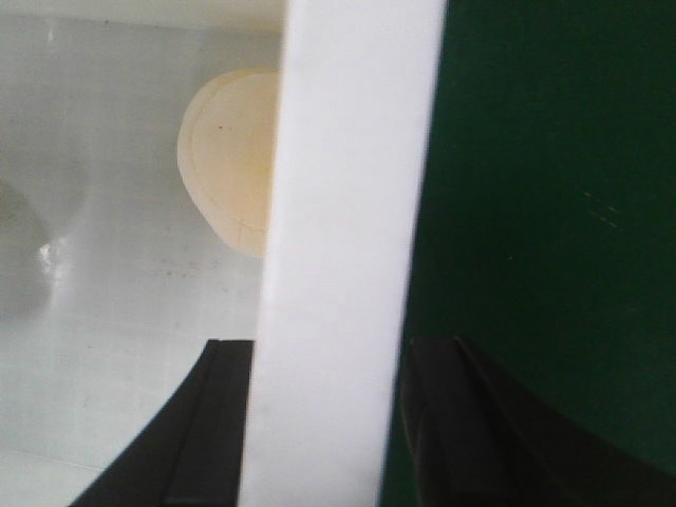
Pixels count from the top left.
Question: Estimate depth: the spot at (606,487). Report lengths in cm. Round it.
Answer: About 6 centimetres.

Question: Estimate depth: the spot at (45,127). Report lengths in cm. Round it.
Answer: About 30 centimetres.

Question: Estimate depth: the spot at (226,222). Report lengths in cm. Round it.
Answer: About 23 centimetres.

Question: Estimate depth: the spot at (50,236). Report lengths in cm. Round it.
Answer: About 30 centimetres.

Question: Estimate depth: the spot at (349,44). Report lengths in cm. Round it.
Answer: About 8 centimetres.

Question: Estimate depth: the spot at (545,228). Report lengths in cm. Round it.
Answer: About 37 centimetres.

